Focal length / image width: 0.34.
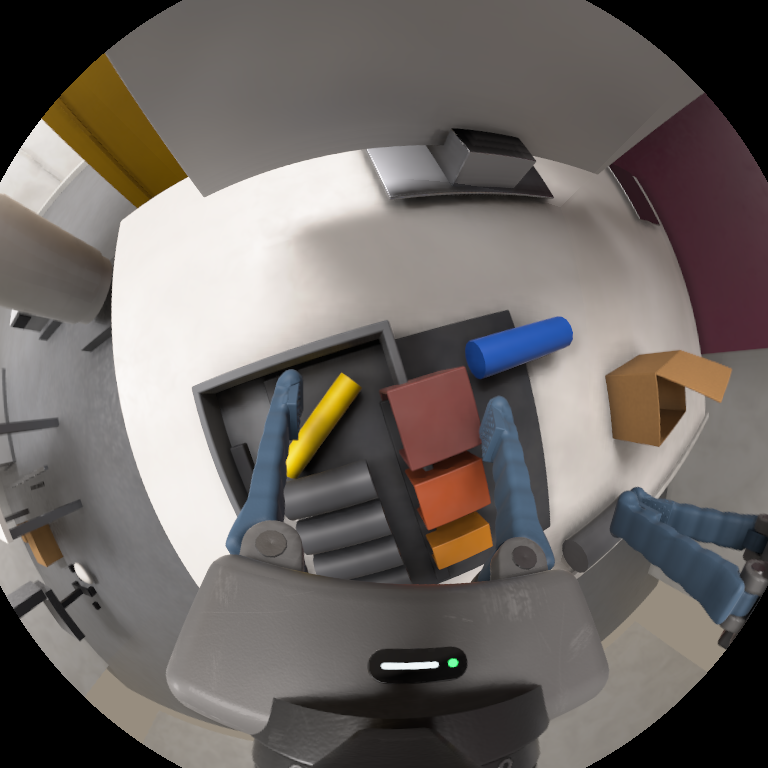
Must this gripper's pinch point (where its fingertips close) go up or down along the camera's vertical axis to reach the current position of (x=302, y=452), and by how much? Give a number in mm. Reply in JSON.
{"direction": "down", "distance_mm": 44}

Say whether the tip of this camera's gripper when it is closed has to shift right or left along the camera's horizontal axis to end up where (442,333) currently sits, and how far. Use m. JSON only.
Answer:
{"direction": "right", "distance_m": 0.048}

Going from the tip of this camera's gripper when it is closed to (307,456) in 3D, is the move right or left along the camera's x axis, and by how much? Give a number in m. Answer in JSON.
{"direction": "left", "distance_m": 0.072}

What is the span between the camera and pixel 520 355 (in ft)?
0.707

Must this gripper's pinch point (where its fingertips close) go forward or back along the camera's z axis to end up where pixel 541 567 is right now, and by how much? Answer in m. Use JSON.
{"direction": "back", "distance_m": 0.120}

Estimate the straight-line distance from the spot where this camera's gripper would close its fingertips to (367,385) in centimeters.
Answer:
6.3

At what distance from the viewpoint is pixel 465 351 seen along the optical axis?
9.46 inches

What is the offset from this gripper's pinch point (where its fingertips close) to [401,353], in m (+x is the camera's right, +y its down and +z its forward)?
(0.008, -0.041, 0.061)

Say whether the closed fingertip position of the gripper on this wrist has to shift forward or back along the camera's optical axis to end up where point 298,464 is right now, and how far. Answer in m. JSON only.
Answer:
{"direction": "forward", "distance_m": 0.029}

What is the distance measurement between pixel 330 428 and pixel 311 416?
1.9 cm

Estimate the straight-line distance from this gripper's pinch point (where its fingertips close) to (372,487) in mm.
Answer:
74

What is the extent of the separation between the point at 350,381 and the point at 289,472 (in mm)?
94

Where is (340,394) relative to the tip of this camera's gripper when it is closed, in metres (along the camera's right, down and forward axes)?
(-0.043, -0.005, 0.033)

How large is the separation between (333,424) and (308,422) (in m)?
0.021

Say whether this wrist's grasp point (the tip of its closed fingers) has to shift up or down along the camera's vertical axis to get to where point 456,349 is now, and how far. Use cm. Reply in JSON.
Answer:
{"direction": "up", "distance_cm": 4.6}

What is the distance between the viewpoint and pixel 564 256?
0.277m

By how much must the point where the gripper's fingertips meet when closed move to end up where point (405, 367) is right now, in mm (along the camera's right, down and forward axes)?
(12, -28, 61)

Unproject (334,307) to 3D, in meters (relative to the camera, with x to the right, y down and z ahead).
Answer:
(-0.048, -0.074, 0.242)

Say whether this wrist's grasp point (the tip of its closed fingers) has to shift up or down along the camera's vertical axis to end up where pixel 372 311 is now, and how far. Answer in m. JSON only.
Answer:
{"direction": "up", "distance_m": 0.083}

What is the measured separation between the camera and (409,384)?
0.177 m
